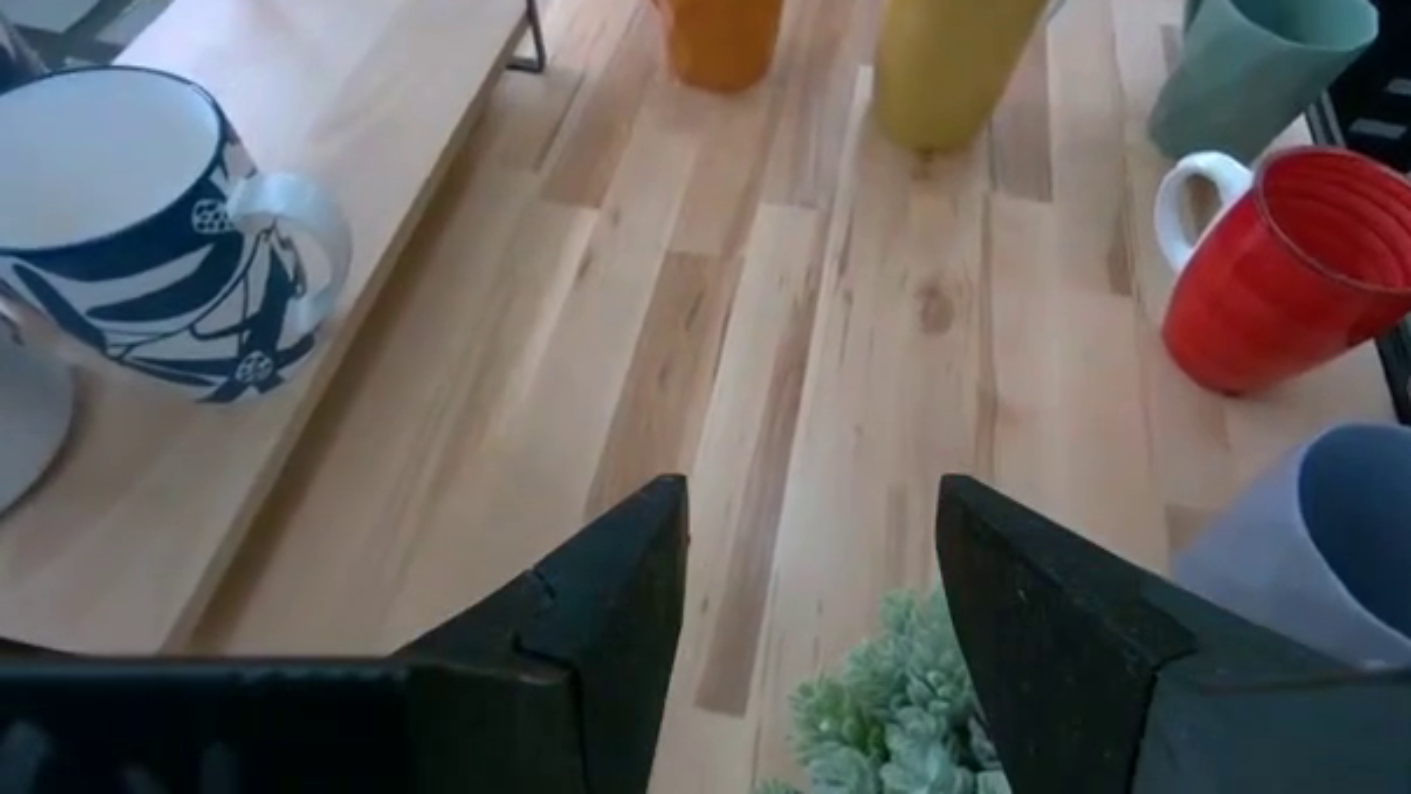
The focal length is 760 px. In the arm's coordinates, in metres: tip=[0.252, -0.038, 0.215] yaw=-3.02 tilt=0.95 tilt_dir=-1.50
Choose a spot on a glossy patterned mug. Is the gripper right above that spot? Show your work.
Glossy patterned mug: pixel (1353, 254)
Going straight down, the gripper lands at: (742, 752)
Error right in the picture ≈ 0.293 m
Error up in the picture ≈ 0.209 m
Picture right, in the arm's axes = (cos(yaw), sin(yaw)) = (cos(-3.02), sin(-3.02)) = (-0.993, -0.121)
Picture up, in the arm's axes = (-sin(yaw), cos(yaw)) = (0.121, -0.993)
Move = error right * picture right + error up * picture up = 0.293 * (-0.993, -0.121) + 0.209 * (0.121, -0.993) = (-0.266, -0.243) m
Target = tip + move = (0.252, -0.038) + (-0.266, -0.243) = (-0.014, -0.281) m
Distance to move = sqrt((-0.266)^2 + (-0.243)^2) = 0.360 m
Lined up (within 0.02 m)? 0.360 >= 0.02, so no
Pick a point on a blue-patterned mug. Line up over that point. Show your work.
Blue-patterned mug: pixel (148, 251)
Going straight down, the gripper lands at: (742, 752)
Error right in the picture ≈ -0.191 m
Error up in the picture ≈ 0.117 m
Picture right, in the arm's axes = (cos(yaw), sin(yaw)) = (cos(-3.02), sin(-3.02)) = (-0.993, -0.121)
Picture up, in the arm's axes = (-sin(yaw), cos(yaw)) = (0.121, -0.993)
Move = error right * picture right + error up * picture up = -0.191 * (-0.993, -0.121) + 0.117 * (0.121, -0.993) = (0.204, -0.093) m
Target = tip + move = (0.252, -0.038) + (0.204, -0.093) = (0.456, -0.131) m
Distance to move = sqrt(0.204^2 + (-0.093)^2) = 0.224 m
Lined up before the move (within 0.02 m)? 0.224 >= 0.02, so no
